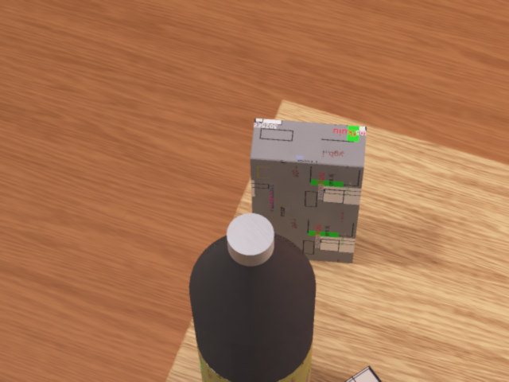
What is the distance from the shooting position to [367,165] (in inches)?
45.71

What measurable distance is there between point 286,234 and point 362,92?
4.046 feet

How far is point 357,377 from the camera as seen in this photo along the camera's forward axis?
99.3 centimetres

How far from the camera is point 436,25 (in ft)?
7.698

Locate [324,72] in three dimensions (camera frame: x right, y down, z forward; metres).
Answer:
(0.133, -0.224, 2.297)

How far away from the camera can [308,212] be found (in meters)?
1.033

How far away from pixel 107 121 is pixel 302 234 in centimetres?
123.4

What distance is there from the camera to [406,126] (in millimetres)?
2235

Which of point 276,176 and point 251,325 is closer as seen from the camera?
point 251,325

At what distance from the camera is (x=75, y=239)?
6.995 feet

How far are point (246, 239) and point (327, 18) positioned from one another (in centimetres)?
163.4

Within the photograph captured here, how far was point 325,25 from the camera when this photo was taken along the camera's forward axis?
2351 millimetres

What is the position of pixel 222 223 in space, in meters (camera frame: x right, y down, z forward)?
(-0.057, 0.057, 2.143)

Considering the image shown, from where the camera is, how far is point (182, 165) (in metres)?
2.202

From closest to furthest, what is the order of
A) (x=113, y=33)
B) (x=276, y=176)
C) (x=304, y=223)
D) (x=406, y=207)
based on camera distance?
1. (x=276, y=176)
2. (x=304, y=223)
3. (x=406, y=207)
4. (x=113, y=33)

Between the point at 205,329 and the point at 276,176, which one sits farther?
the point at 276,176

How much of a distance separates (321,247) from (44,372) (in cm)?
104.1
